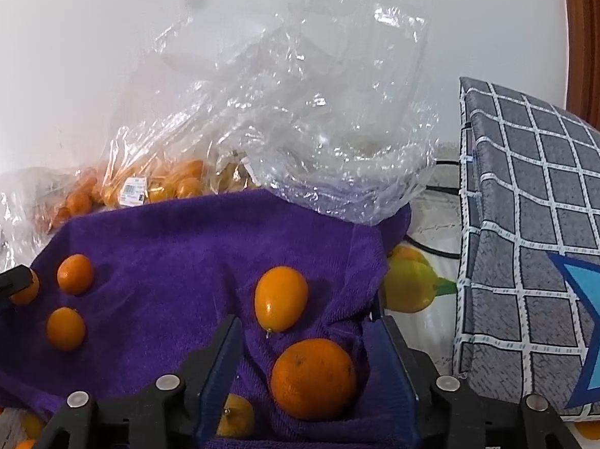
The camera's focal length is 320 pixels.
Does the oval kumquat at x=280, y=305 fit in 7 cm of space side to side?
Yes
Which of these two is further from the camera: the towel at x=179, y=263, the oval kumquat at x=280, y=305?
The towel is the farther one.
Which of the blue star at x=572, y=263 and the mandarin at x=312, y=379 is at the greater distance from the camera?
The farther one is the blue star.
